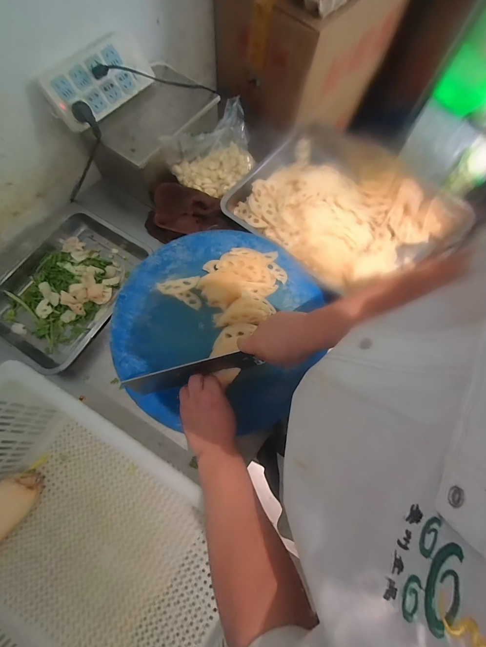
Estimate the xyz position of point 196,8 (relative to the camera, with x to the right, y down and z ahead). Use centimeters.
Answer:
(-11.7, -79.5, 71.4)

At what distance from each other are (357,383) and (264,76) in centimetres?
93.4

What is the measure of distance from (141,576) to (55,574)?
147 millimetres

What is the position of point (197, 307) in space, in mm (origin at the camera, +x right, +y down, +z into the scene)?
(-92, -32, 575)

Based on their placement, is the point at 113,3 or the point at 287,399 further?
the point at 113,3

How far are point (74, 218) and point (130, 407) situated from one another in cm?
47.1

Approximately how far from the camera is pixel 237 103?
62.8 centimetres

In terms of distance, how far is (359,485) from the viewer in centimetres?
21.0

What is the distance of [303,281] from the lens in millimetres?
599

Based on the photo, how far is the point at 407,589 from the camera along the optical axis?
0.499 feet

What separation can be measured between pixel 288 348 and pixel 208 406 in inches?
5.61

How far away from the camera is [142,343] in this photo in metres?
0.543

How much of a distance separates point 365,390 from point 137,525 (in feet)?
1.627

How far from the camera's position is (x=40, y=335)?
61.4cm

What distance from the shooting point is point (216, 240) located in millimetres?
620

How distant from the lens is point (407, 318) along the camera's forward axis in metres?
0.271

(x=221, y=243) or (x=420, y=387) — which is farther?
(x=221, y=243)

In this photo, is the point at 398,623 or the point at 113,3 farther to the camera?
the point at 113,3

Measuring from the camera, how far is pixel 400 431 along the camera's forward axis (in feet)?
0.699

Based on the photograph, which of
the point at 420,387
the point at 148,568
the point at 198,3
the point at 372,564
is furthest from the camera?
the point at 198,3

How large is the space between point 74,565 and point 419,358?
64.4cm

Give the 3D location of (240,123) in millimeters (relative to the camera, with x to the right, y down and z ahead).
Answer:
(-5, -456, 644)

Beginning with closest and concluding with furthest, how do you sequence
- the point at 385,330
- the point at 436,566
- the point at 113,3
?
1. the point at 436,566
2. the point at 385,330
3. the point at 113,3
